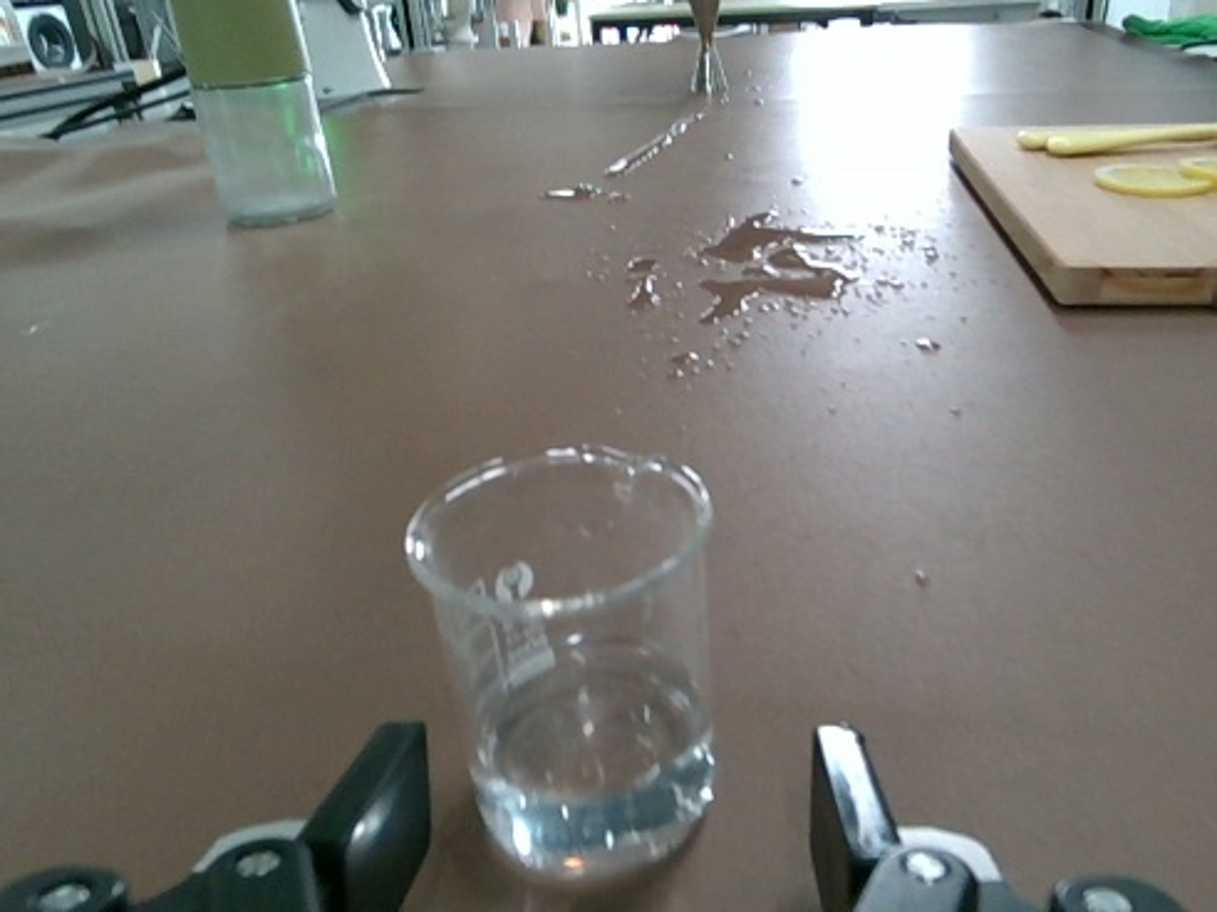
For a 26 millimetres opening, is the cup at [558, 558] narrow enough? Format: JSON -> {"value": false}
What distance separates the cup at [558, 558] from the camera? Measure in mm. Format: JSON -> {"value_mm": 204}
